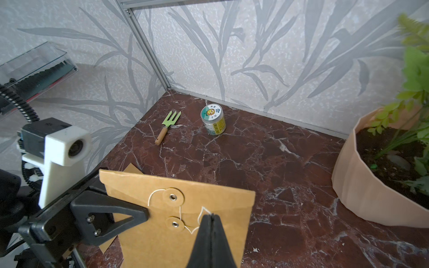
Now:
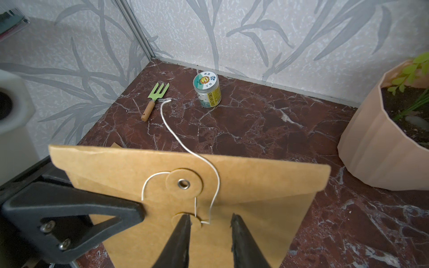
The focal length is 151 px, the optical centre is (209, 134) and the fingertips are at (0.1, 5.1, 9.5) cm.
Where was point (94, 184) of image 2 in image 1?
[120, 194]
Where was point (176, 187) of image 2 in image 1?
[169, 199]
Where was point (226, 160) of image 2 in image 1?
[197, 184]
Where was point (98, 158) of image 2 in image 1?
[125, 179]
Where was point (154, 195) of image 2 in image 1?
[155, 203]
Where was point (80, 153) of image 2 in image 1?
[116, 175]
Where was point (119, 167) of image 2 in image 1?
[136, 184]
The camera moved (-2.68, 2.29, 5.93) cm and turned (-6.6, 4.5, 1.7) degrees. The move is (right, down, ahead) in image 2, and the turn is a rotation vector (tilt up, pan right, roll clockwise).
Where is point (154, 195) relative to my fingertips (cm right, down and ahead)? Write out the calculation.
In image 1: (155, 203)
Lens distortion: small
With the camera's turn undone = (155, 203) rotated by (6.6, -4.5, -1.7) degrees = (146, 186)
Shift in y = 186 - 195 = -9 px, too small to triangulate
Depth: about 10.8 cm
Right of the camera: about -3.9 cm
Down from the camera: about 4.0 cm
From the fingertips = (right, down, depth) - fingertips = (-3.9, 4.0, 10.8) - (0.1, 5.1, 9.5) = (-4.0, -1.1, 1.3) cm
Is that point where the fingertips would close? no
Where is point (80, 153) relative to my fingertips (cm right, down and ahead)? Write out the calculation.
In image 1: (116, 175)
Lens distortion: small
With the camera's turn undone = (116, 175) rotated by (6.6, -4.5, -1.7) degrees = (103, 161)
Shift in x = 103 - 80 = 23 px
Pixels from centre = 103 - 209 = -106 px
Depth = (focal length * move right - pixels from centre * move ahead) / shift = (151 * (-2.68) - (-106) * 5.93) / 23 = (-404.68 - (-628.58)) / 23 = 223.9 / 23 = 9.7 cm
Right of the camera = (x - centre x) * depth / focal length = (80 - 209) * 9.7 / 151 = -8.3 cm
Down from the camera = (y - centre y) * depth / focal length = (153 - 134) * 9.7 / 151 = 1.2 cm
From the fingertips = (right, down, depth) - fingertips = (-8.3, 1.2, 9.7) - (0.1, 5.1, 9.5) = (-8.4, -3.9, 0.2) cm
Is that point where the fingertips would close? no
